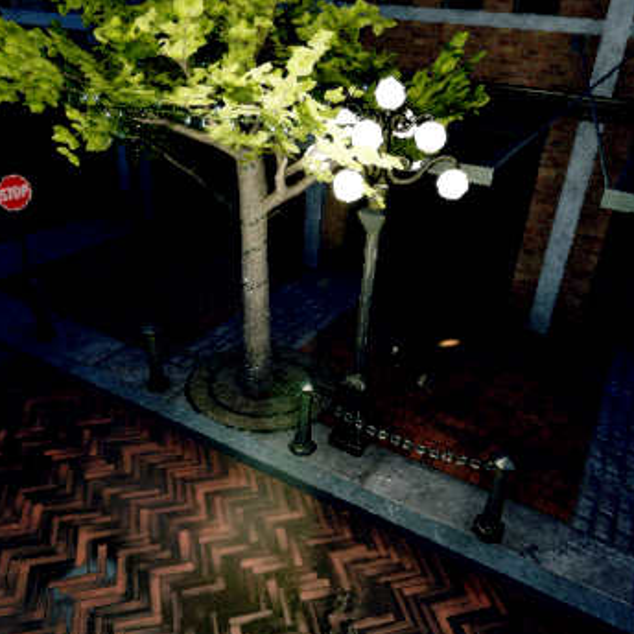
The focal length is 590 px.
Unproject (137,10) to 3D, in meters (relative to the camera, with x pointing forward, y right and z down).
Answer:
(4.52, -1.39, -2.37)

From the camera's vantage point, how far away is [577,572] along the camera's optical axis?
5.11 m

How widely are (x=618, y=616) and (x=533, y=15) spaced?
680 centimetres

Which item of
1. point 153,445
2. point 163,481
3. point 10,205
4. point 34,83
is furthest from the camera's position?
point 10,205

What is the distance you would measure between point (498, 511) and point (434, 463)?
1091 millimetres

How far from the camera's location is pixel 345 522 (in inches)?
221

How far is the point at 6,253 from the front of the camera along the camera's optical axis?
1026cm

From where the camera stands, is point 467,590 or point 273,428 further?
point 273,428

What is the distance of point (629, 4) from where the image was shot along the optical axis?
686cm

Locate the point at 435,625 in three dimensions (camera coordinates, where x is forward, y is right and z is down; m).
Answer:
(4.74, 0.95, 2.46)

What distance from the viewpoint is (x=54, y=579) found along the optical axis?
193 inches

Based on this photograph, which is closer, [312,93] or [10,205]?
[312,93]

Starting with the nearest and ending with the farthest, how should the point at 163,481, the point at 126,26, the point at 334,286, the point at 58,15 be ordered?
the point at 126,26, the point at 163,481, the point at 334,286, the point at 58,15

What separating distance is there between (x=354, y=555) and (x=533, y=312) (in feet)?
16.8

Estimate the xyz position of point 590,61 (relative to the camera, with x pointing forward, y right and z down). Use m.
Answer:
(7.41, 3.46, -3.23)

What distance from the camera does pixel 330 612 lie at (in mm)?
4785

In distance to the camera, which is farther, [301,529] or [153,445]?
[153,445]

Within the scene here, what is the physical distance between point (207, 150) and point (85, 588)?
27.5ft

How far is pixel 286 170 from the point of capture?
5160mm

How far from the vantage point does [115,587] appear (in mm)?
4864

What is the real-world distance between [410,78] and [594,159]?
2.76 metres

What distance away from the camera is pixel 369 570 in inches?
203

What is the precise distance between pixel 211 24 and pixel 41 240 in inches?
325
